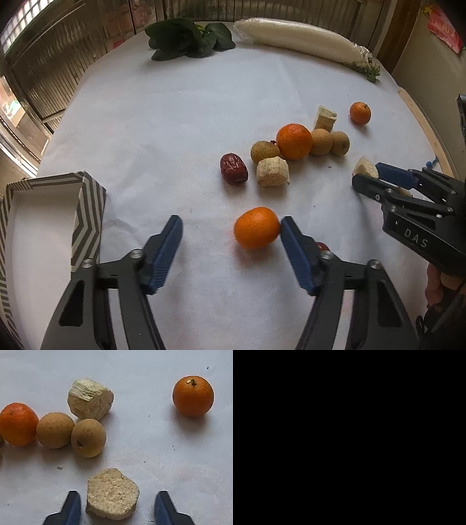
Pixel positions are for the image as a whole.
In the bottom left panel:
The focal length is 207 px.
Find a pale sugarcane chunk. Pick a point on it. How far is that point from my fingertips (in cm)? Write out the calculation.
Where the fingertips would meet: pixel (115, 501), depth: about 12.9 cm
Pale sugarcane chunk: pixel (112, 494), depth: about 11.5 cm
Forward = object depth - fingertip depth = 11.5 - 12.9 = -1.4 cm
Right of the fingertips: about -0.2 cm
Down from the fingertips: about -0.8 cm
Distance = sqrt(forward^2 + right^2 + down^2) = sqrt((-1.4)^2 + (-0.2)^2 + (-0.8)^2) = 1.6 cm
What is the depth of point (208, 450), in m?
0.141
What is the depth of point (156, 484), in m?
0.132
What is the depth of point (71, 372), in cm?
19.7
